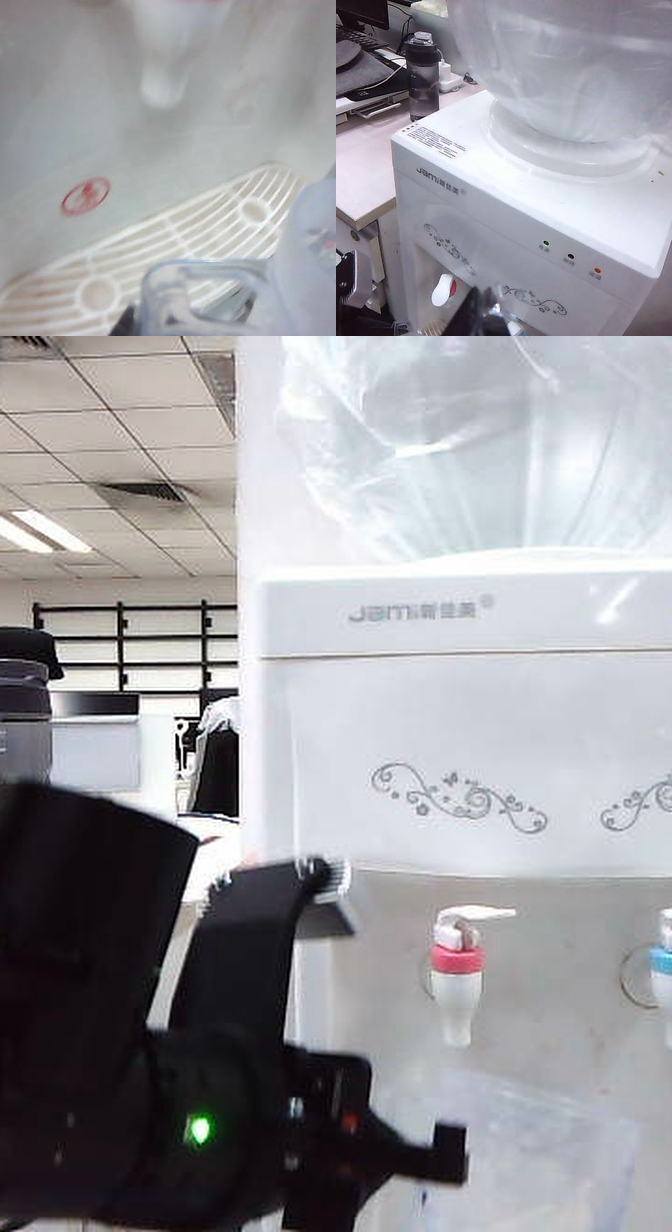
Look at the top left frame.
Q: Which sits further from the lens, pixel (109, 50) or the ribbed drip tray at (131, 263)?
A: That would be the ribbed drip tray at (131, 263).
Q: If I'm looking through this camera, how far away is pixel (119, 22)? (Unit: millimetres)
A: It's roughly 146 millimetres from the lens.
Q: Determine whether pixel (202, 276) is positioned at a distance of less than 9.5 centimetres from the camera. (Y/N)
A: N
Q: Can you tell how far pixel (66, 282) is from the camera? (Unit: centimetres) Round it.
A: I'd say 24 centimetres.
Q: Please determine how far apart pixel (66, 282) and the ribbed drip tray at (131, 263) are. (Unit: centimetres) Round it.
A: Looks like 4 centimetres.
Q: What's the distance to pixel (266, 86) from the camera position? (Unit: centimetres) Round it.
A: Close to 24 centimetres.
